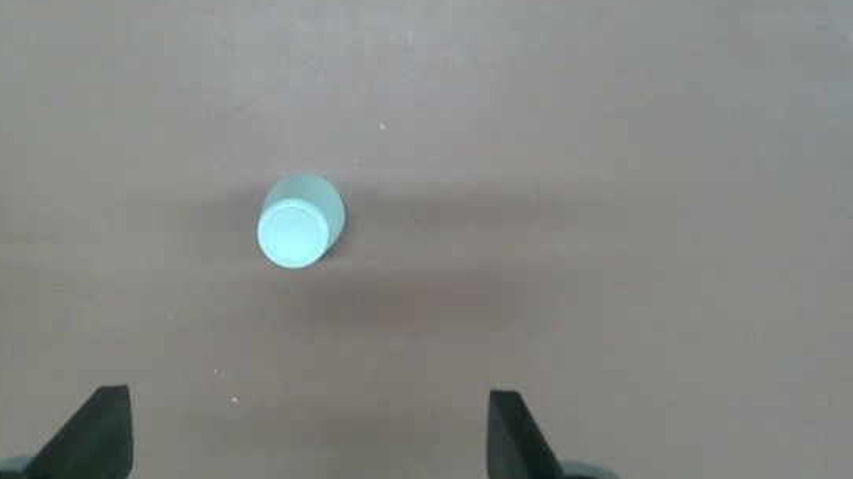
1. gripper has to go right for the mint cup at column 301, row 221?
no
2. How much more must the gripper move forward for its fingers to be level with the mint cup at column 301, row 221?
310 mm
